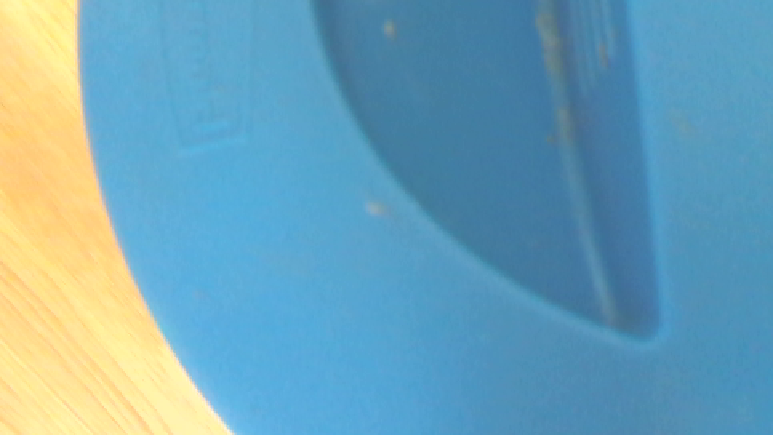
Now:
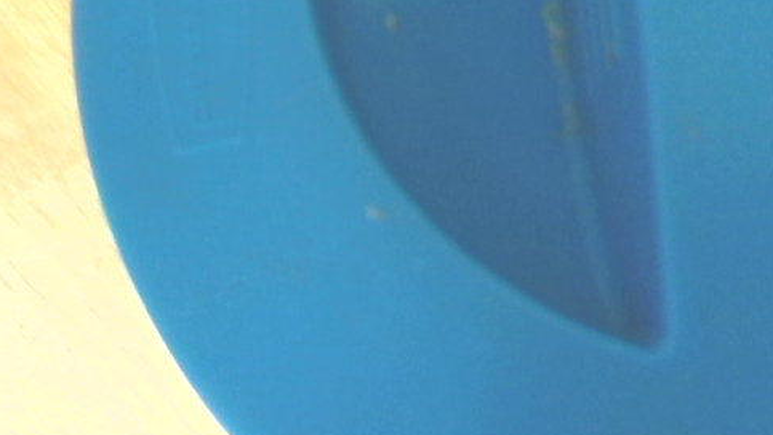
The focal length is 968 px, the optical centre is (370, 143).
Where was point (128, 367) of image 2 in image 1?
out of view
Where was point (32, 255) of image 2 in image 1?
[179, 417]
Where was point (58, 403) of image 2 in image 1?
out of view
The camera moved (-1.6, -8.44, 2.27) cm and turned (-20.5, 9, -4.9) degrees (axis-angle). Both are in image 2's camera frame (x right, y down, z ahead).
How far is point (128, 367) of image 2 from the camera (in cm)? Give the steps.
In image 1: out of view, so can't triangulate
Depth by eye ~ 41.9 cm
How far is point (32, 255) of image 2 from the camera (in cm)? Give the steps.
In image 1: (179, 417)
Lens distortion: small
Corrected for the turn = (179, 417) rotated by (20.5, -9, 4.9) degrees = (14, 43)
Shift in y = 43 - 255 = -212 px
Pixels from centre = 43 - 143 = -100 px
Depth = (focal length * move down - pixels from centre * move ahead) / shift = (968 * (-8.44) - (-100) * 2.27) / (-212) = (-8169.92 - (-227)) / (-212) = -7942.92 / (-212) = 37.5 cm
